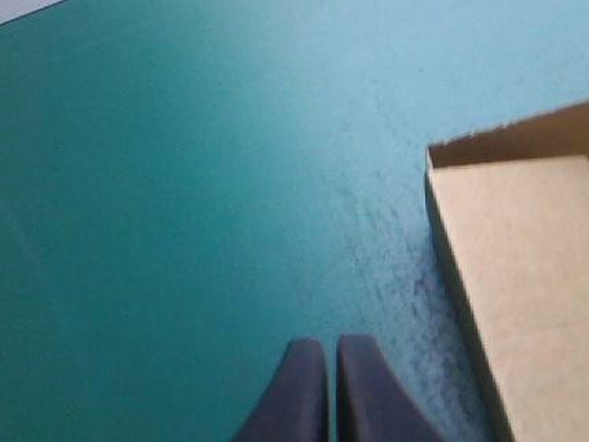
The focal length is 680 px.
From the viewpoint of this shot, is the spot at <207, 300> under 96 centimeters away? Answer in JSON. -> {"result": true}
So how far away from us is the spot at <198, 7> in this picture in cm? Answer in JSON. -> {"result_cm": 50.7}
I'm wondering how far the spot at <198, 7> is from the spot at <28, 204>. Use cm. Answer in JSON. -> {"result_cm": 18.7}
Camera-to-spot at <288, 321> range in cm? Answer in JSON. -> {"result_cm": 42.2}
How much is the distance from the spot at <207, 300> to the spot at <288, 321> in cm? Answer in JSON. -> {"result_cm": 5.4}
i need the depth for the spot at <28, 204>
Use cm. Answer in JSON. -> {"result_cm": 47.8}
